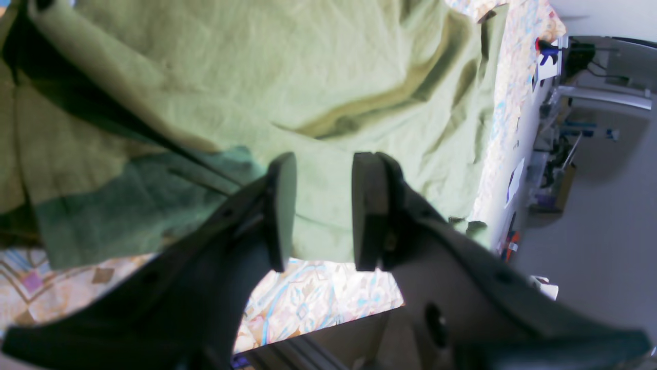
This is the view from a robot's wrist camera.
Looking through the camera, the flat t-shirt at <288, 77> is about 7.2 inches away.
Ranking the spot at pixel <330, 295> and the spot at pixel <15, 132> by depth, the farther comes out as the spot at pixel <330, 295>.
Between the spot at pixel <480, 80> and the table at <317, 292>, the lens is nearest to the table at <317, 292>.
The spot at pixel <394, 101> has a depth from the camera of 10.5 inches.
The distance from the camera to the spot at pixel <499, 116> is 25.0 inches.
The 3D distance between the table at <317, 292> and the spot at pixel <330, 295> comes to 0.8 inches.
